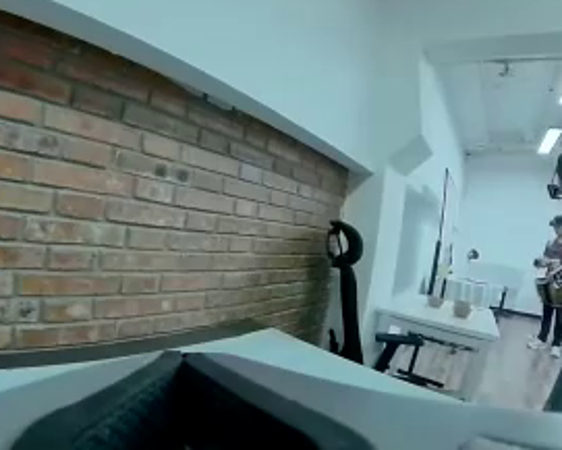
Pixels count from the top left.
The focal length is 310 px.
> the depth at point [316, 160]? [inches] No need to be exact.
53
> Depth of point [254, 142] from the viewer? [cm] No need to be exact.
100
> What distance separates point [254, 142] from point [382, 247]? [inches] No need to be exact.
37
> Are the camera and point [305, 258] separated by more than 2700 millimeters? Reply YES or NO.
NO.
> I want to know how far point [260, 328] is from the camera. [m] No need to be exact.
1.01
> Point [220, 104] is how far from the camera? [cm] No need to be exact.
85
